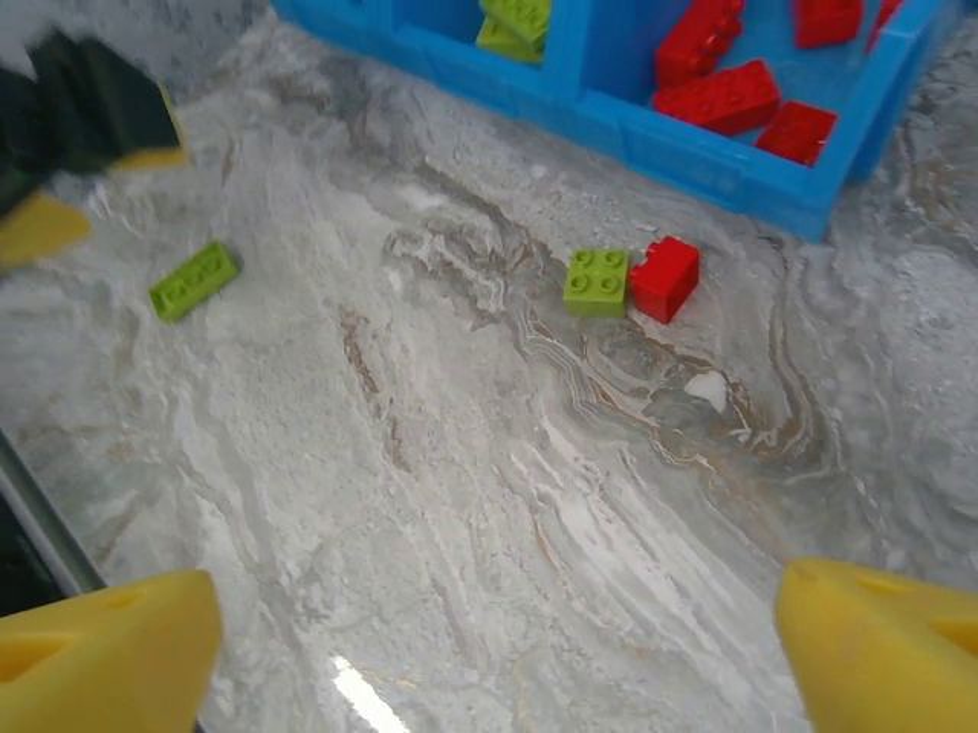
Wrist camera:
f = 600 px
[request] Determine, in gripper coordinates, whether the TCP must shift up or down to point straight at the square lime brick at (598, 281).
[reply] down
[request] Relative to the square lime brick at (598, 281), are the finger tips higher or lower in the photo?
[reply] lower
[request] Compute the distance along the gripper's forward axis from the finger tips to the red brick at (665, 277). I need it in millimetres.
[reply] 215
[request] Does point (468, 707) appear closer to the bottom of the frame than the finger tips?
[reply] yes
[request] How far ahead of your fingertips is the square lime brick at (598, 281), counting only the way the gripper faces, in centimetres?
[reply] 23.6
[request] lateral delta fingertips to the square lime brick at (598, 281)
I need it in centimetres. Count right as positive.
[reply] 5.7
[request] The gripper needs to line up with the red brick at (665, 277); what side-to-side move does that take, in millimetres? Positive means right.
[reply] 86
